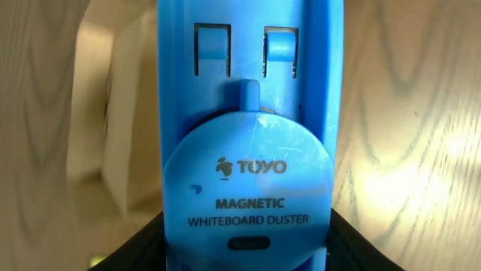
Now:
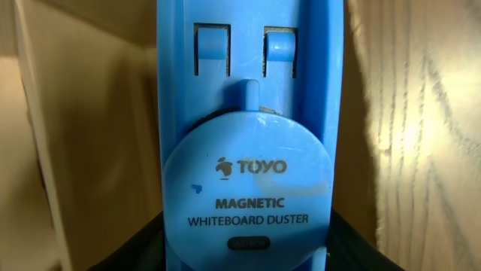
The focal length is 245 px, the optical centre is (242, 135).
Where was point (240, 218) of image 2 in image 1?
moved
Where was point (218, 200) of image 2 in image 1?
moved
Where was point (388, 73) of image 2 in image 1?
hidden
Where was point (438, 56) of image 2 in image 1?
[368, 100]
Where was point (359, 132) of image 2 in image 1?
hidden
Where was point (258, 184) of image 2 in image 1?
moved
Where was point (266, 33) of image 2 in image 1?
moved
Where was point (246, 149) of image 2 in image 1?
moved
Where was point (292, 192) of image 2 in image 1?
moved
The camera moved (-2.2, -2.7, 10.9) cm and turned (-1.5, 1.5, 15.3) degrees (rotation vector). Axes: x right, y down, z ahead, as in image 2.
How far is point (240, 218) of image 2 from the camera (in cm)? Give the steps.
Match in image 1: it moved, so can't triangulate
Depth ≈ 7.0 cm
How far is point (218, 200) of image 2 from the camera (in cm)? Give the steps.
Match in image 1: it moved, so can't triangulate
Depth ≈ 6.9 cm
